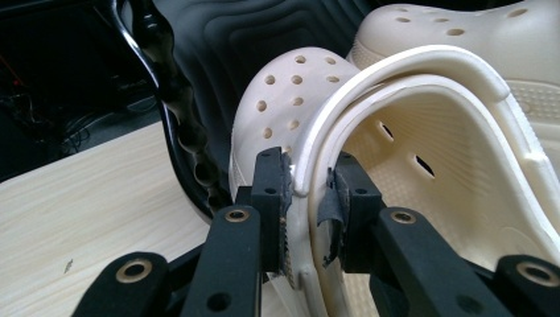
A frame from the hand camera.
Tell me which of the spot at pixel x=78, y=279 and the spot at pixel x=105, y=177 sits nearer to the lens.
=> spot at pixel x=78, y=279
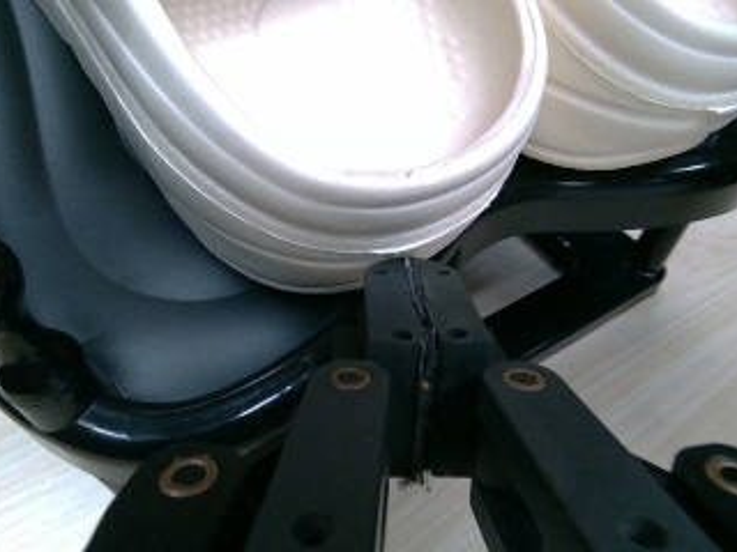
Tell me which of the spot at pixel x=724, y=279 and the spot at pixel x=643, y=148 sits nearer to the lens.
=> spot at pixel x=643, y=148
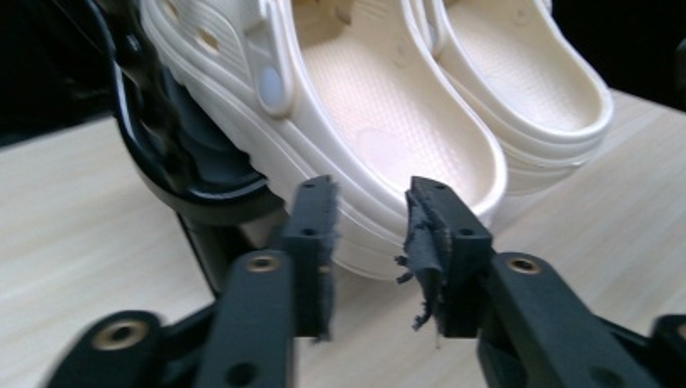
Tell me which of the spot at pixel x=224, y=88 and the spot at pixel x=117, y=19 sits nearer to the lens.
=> spot at pixel x=117, y=19
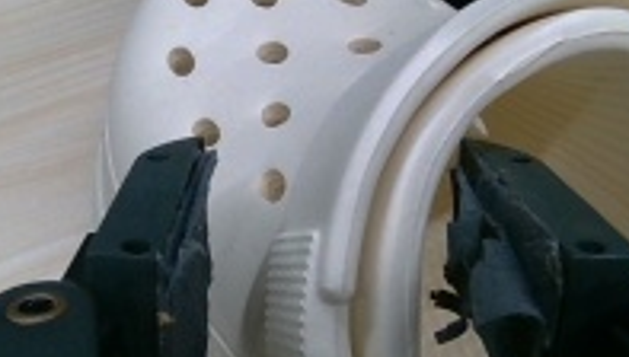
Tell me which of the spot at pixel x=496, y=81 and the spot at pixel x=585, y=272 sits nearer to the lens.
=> spot at pixel x=585, y=272
